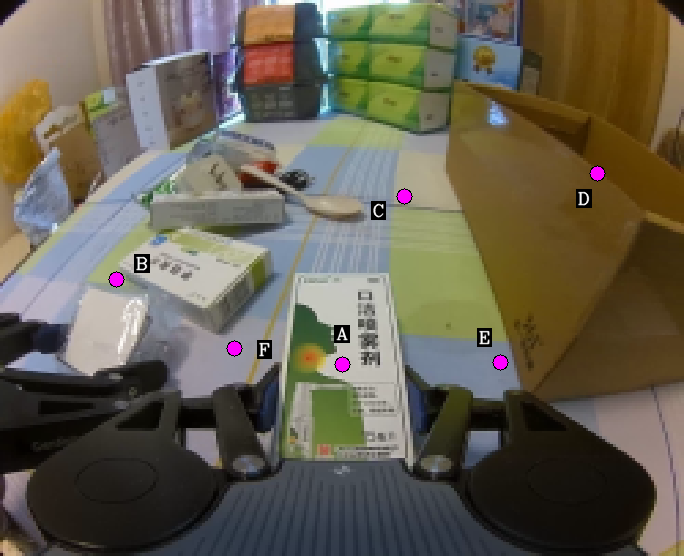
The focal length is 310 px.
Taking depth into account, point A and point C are 266 mm apart.
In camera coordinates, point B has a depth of 254 mm.
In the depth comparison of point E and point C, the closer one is point E.
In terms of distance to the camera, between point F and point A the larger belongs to point F.
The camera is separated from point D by 96 mm.
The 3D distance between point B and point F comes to 164 mm.
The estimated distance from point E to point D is 134 mm.
